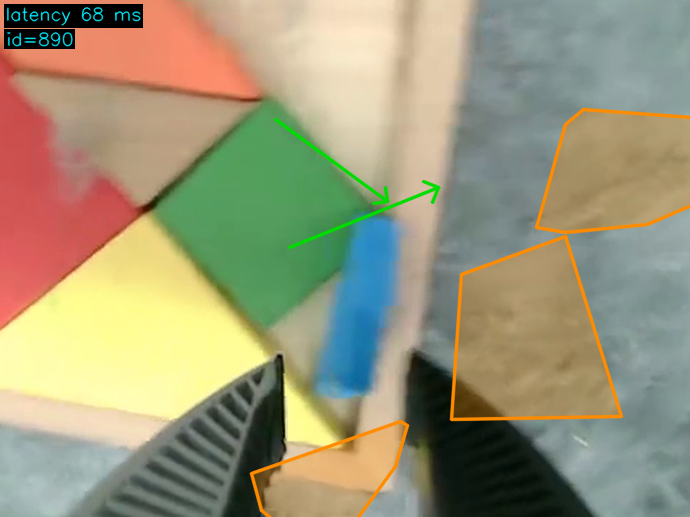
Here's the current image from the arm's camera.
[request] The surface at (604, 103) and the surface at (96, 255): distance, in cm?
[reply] 11.3 cm
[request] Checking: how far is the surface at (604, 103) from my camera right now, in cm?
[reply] 12.5 cm
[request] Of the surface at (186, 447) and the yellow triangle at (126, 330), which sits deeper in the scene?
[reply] the yellow triangle at (126, 330)
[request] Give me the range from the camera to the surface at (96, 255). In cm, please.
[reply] 14.6 cm
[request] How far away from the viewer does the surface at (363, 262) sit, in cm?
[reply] 13.4 cm
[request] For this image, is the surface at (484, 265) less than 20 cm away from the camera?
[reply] yes
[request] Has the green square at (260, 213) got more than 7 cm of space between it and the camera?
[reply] yes
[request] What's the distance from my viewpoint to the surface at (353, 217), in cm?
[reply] 13.6 cm
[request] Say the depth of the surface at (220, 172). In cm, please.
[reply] 13.5 cm
